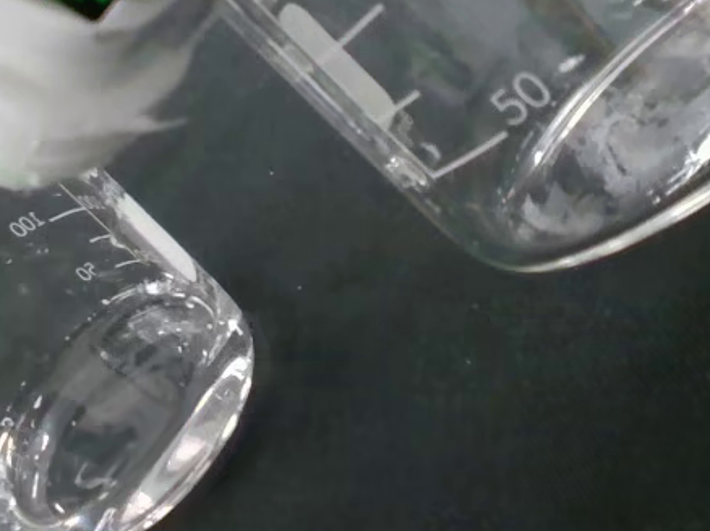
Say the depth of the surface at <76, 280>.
174 millimetres.
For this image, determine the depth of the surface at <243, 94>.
291 millimetres.
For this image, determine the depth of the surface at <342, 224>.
217 millimetres.
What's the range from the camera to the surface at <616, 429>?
143 millimetres.
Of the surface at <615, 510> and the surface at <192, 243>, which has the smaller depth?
The surface at <615, 510>.
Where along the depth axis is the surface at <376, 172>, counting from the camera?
224 millimetres.
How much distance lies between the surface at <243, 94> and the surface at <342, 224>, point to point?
91 millimetres.
